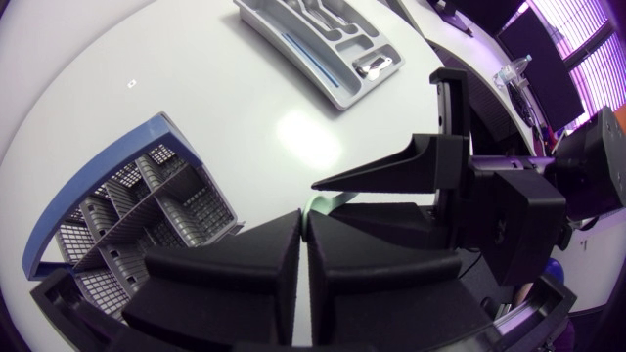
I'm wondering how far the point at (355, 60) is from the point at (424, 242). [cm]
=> Looks like 41.2 centimetres.
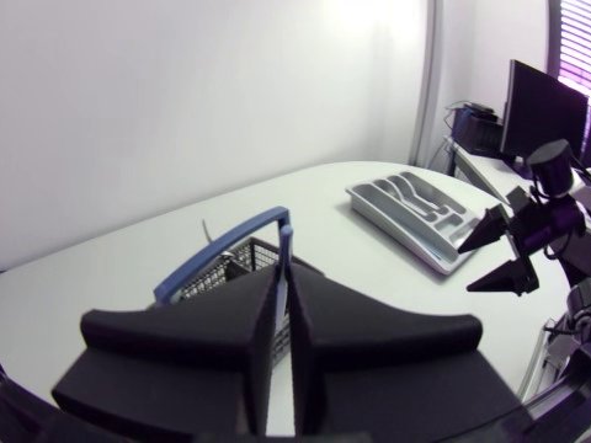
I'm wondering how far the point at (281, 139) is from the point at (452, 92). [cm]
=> Looks like 147.9 centimetres.
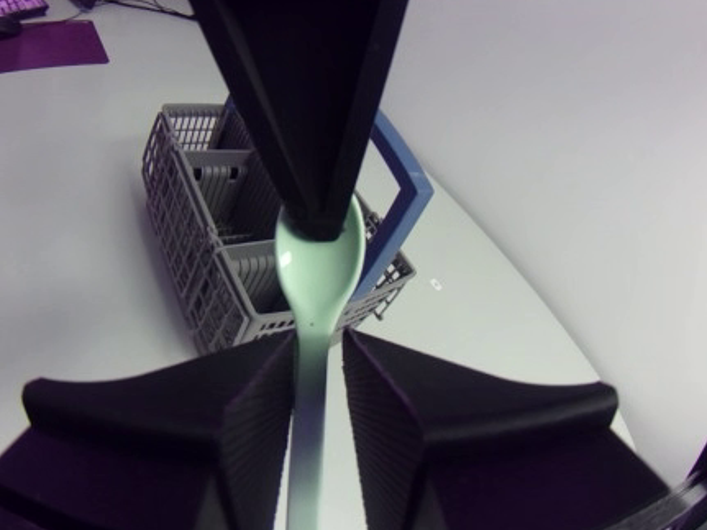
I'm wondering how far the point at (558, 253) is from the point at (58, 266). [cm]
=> Looks like 76.5 centimetres.
